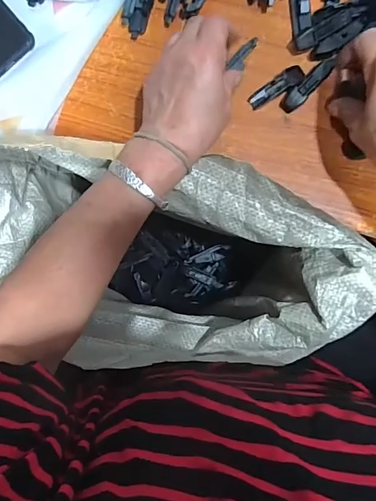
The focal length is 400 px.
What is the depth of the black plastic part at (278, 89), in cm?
38.4
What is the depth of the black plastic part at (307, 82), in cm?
38.3
